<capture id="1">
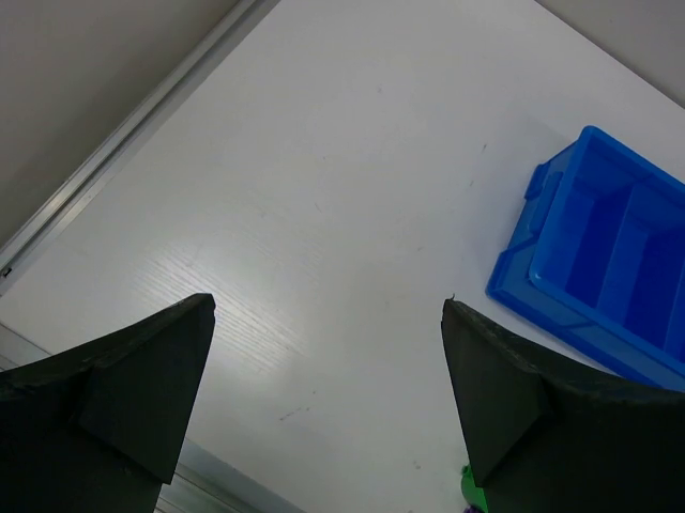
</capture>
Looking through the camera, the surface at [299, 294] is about 0.41 metres away.
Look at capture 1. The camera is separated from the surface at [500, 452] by 0.09 metres.
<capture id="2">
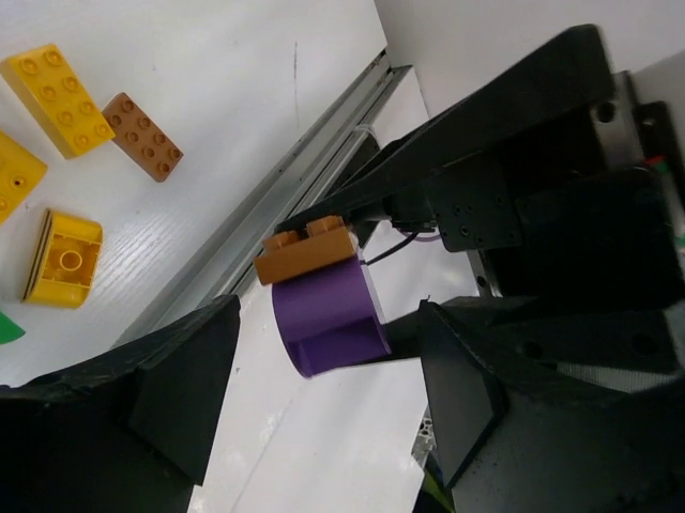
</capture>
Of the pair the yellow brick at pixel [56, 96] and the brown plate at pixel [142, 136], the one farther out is the brown plate.
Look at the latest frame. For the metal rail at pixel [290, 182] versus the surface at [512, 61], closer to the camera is the metal rail at pixel [290, 182].
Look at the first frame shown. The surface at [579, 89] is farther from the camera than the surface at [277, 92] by 0.10 metres.
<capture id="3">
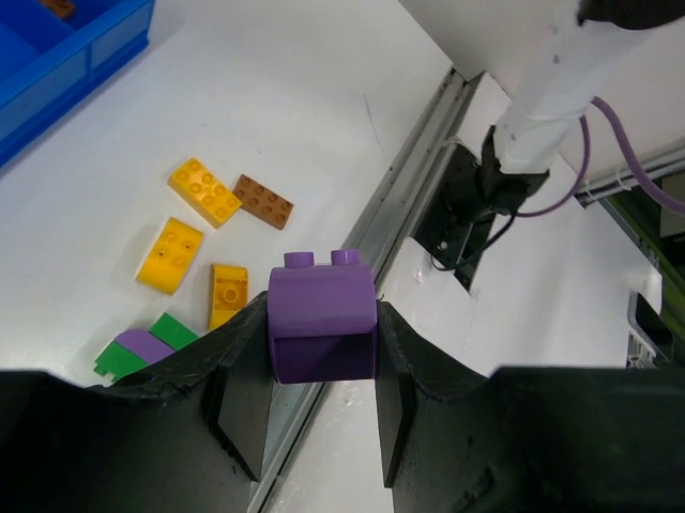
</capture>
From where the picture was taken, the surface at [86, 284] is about 0.34 metres away.
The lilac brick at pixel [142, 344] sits 0.32 metres from the camera.
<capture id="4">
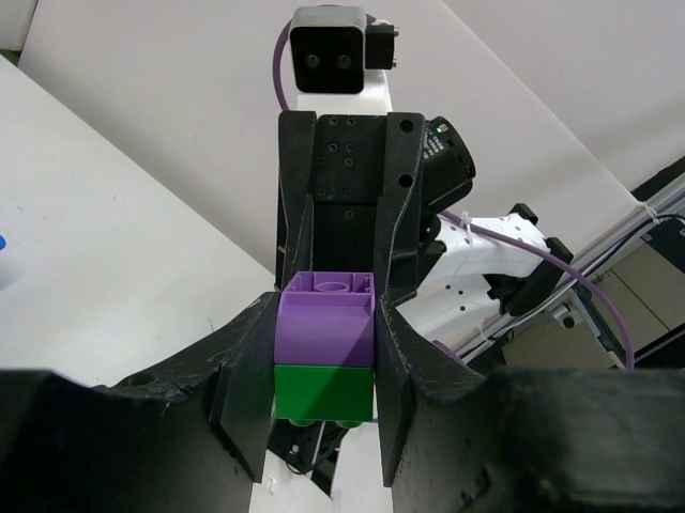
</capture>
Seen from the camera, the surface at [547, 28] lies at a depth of 0.63 metres.
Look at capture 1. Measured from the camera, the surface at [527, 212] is 0.46 metres away.
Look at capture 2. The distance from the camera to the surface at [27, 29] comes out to 0.26 metres.
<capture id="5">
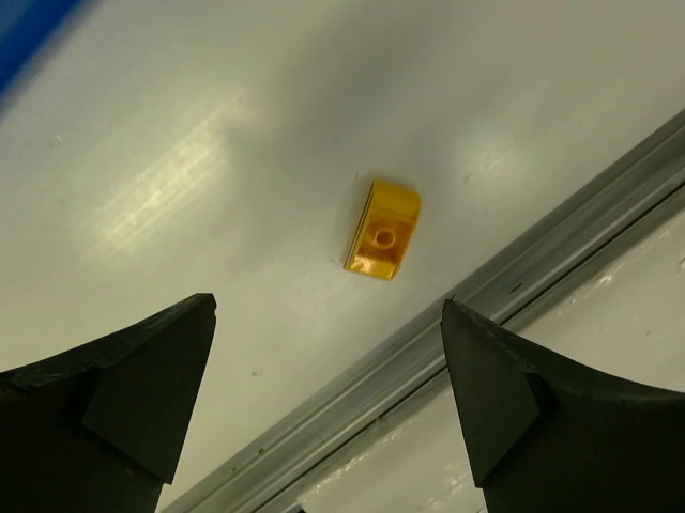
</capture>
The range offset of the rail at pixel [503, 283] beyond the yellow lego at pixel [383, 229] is 0.05 metres.
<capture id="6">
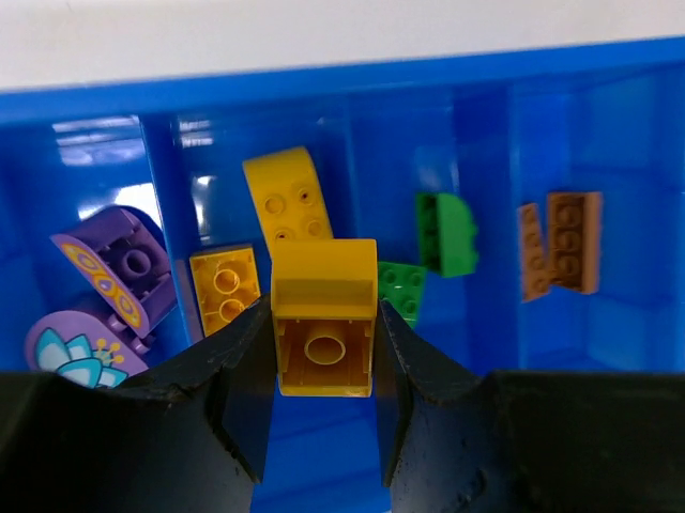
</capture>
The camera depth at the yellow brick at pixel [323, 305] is 0.13 metres.
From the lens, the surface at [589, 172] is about 0.26 metres away.
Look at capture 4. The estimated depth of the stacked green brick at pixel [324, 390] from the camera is 0.13 metres.
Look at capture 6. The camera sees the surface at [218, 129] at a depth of 0.22 metres.
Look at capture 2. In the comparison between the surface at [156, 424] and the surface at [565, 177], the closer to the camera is the surface at [156, 424].
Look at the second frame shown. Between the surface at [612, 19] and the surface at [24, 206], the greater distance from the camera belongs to the surface at [612, 19].
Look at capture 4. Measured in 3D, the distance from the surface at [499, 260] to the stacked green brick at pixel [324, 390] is 0.37 metres.
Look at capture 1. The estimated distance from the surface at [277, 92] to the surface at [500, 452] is 0.44 metres.
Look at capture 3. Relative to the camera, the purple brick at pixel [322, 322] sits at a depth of 0.12 metres.
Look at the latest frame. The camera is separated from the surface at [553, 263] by 0.28 metres.
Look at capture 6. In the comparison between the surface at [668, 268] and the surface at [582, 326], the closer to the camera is the surface at [668, 268].
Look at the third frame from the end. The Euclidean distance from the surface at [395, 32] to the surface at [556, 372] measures 0.24 metres.
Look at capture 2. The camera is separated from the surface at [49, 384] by 0.07 metres.
